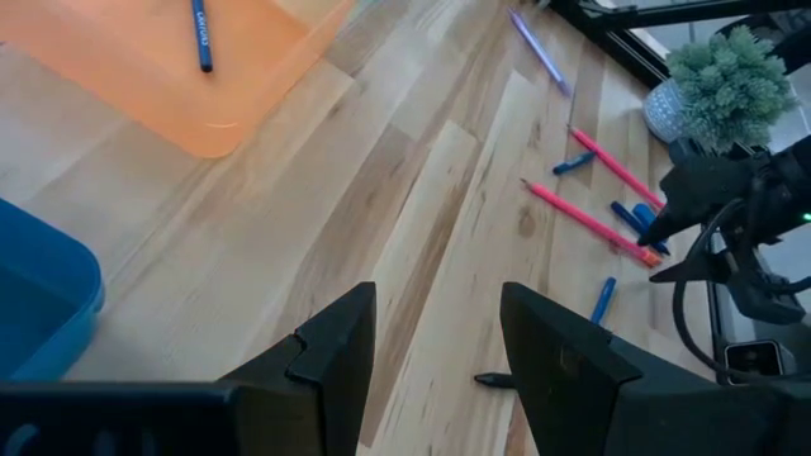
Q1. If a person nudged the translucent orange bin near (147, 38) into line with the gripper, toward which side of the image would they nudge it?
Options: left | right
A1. right

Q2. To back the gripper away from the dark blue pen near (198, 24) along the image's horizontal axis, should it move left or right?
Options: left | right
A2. right

